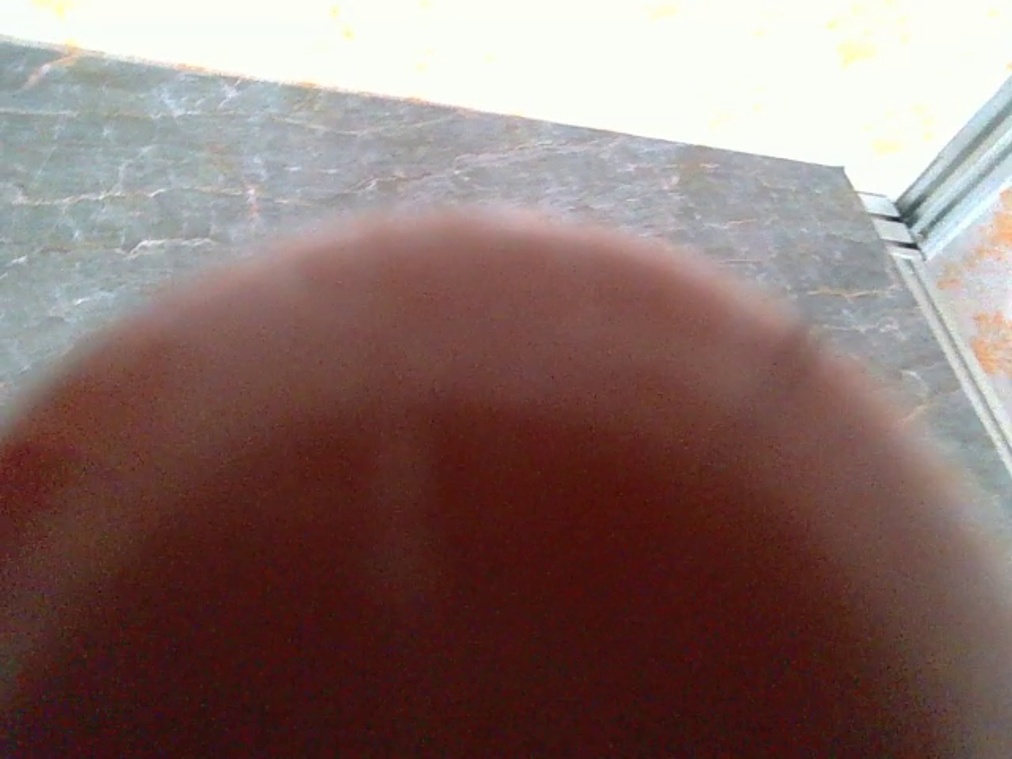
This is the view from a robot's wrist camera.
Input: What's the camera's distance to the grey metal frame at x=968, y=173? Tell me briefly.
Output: The grey metal frame at x=968, y=173 appears at a camera distance of 464 millimetres.
